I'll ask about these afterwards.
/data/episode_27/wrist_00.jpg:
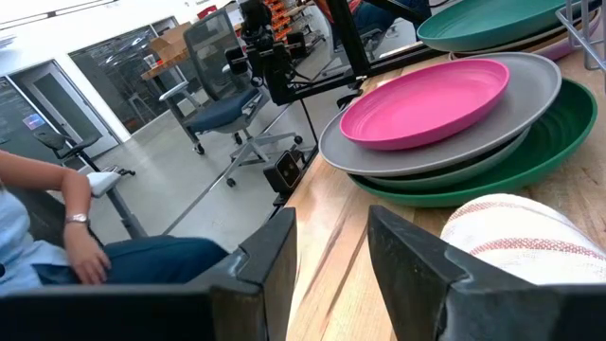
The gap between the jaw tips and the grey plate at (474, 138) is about 24.0 cm.
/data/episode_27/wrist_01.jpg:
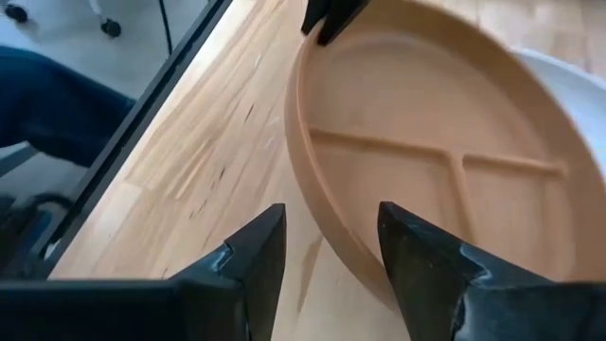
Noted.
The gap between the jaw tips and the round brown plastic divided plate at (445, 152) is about 8.4 cm.
